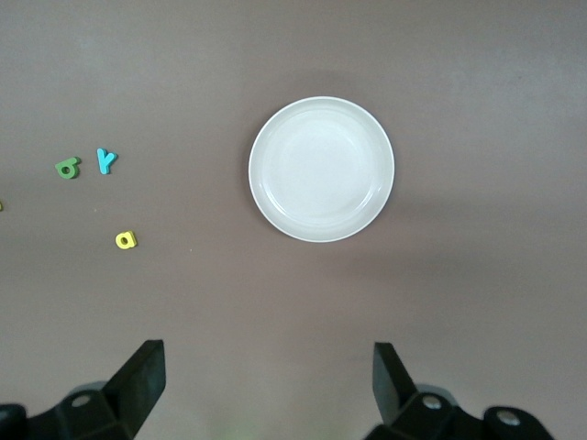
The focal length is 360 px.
The distance from the camera to the surface at 22,15 is 44 centimetres.
The surface at 258,345 appears at a camera distance of 58 centimetres.
The surface at 437,212 has a depth from the camera of 52 centimetres.
The distance from the camera to the surface at 231,99 comes out to 48 centimetres.
The surface at 44,203 has a depth from the camera of 51 centimetres.
Going straight from the surface at 348,206 to the surface at 22,15 covers 49 centimetres.
The surface at 348,206 is at a depth of 51 centimetres.
